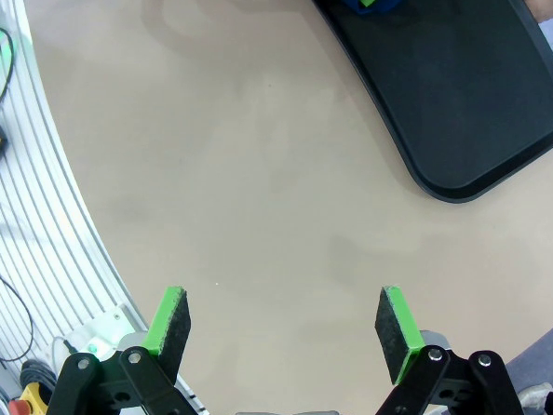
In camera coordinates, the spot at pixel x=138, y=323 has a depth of 474 millimeters.
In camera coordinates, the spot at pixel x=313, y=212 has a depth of 327 millimeters.
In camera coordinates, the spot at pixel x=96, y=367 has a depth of 83 millimeters.
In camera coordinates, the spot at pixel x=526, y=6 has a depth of 291 millimeters.
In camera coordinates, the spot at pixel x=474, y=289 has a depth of 328 millimeters.
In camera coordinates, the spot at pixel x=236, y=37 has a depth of 317 millimeters.
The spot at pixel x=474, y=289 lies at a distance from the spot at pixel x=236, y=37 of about 377 millimeters.
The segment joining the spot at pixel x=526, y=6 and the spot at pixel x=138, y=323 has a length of 721 millimeters.
